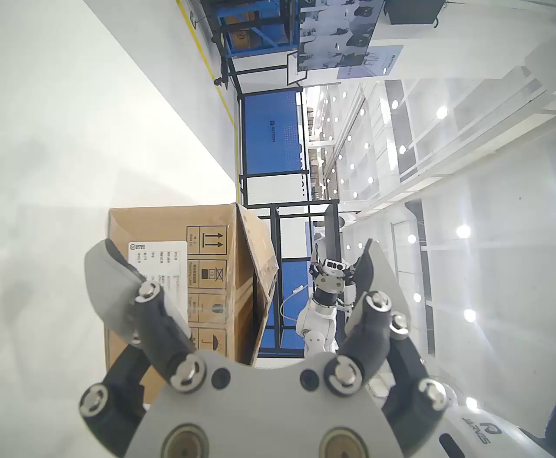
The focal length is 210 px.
Point column 246, row 265 — depth? Use metres. Return JSON.
Answer: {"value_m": 0.29}
Okay, point column 273, row 61 versus point column 187, row 80: which one's closer to the camera? Return JSON.
Answer: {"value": "point column 187, row 80"}
Tell me how far into the scene point column 213, row 44 sits, measured from the camera. Use metres. Return JSON.
Answer: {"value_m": 2.26}
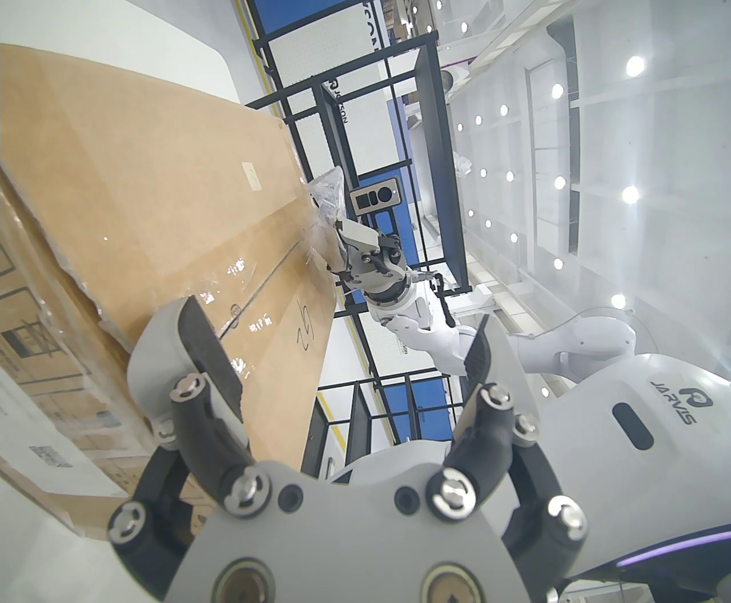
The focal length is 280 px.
Point column 200, row 263 — depth? Use metres. Return JSON.
Answer: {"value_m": 0.13}
Tell me how far into the scene point column 113, row 247 sits, measured from the camera. Use metres. Return JSON.
Answer: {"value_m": 0.09}
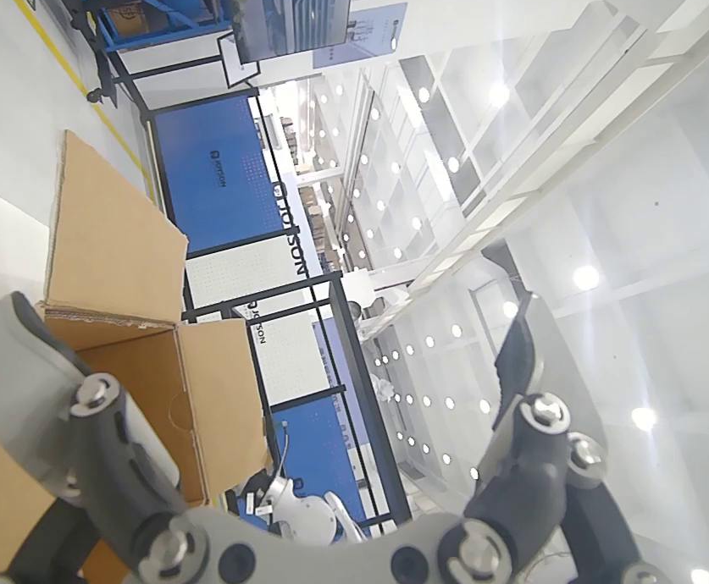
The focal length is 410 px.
Point column 656, row 21 — depth? Use metres. Return JSON.
Answer: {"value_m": 3.52}
Tell me how far into the scene point column 687, row 44 sits, measured from the camera. Use metres. Return JSON.
Answer: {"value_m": 4.10}
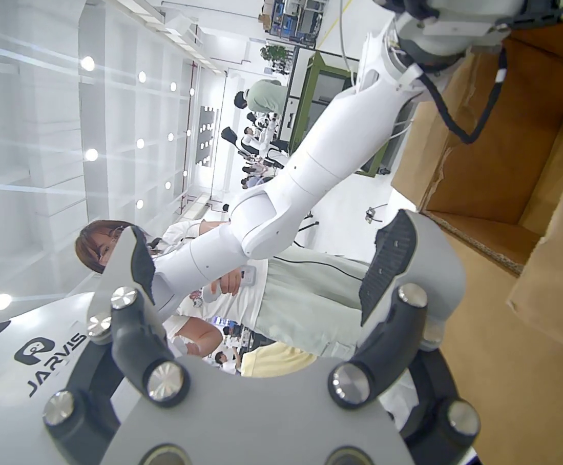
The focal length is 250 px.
Point column 363, row 136 — depth? Use metres. Return JSON.
Answer: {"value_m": 0.30}
Tell me how far into the scene point column 507, row 130 sits, measured from the camera. Use metres. Return JSON.
Answer: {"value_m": 0.29}
